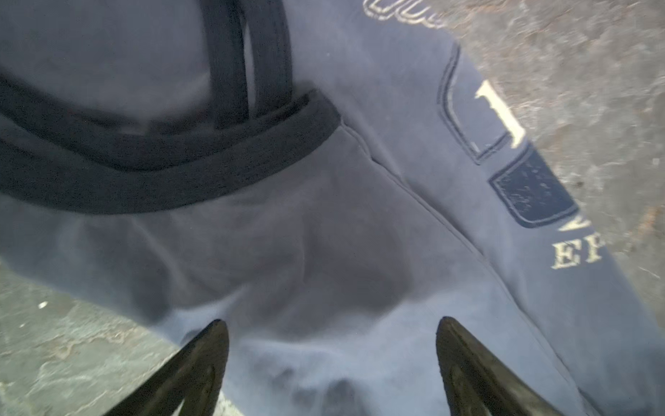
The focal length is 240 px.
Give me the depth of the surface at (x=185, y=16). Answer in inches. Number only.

4.5

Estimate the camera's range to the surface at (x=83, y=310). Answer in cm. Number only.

11.6

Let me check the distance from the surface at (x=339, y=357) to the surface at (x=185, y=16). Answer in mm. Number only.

173

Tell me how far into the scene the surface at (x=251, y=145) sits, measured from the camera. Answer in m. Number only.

0.116

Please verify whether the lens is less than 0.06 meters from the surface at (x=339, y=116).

no

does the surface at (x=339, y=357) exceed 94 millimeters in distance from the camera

yes

